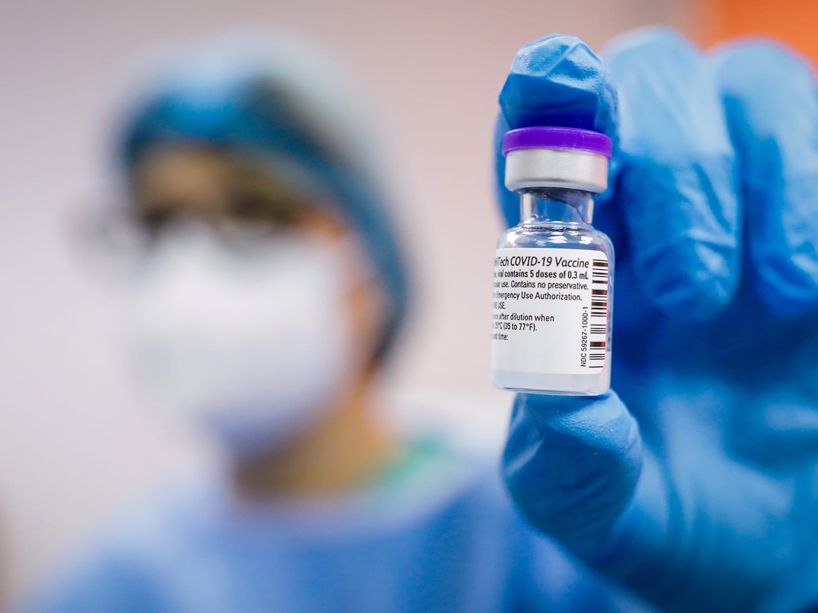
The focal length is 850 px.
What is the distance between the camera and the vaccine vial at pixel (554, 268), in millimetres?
116
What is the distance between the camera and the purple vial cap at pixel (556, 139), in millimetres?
116
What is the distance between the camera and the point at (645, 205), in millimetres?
138
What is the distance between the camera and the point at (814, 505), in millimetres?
159
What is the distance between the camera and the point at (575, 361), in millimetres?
117
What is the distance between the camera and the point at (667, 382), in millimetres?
154
